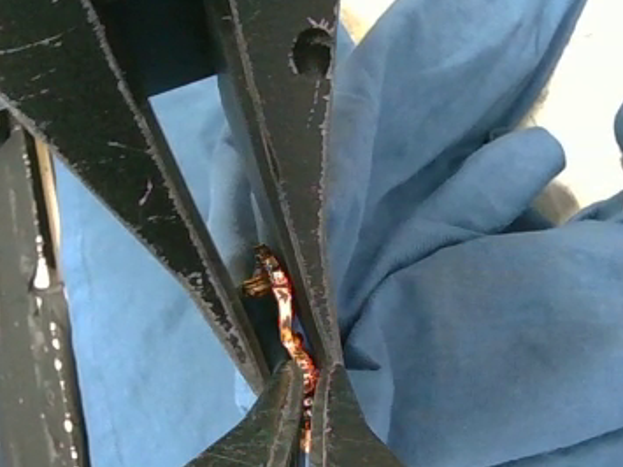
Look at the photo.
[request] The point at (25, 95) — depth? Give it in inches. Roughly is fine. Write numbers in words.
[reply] Four inches.
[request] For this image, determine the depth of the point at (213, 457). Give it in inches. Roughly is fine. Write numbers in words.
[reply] Four inches.
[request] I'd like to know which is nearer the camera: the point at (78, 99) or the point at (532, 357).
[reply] The point at (78, 99).
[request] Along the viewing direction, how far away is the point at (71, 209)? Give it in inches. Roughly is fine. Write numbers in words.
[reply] Seventeen inches.
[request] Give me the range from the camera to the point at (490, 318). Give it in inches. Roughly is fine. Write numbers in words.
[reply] Eight inches.
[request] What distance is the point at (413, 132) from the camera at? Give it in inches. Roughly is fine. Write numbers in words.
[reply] Ten inches.
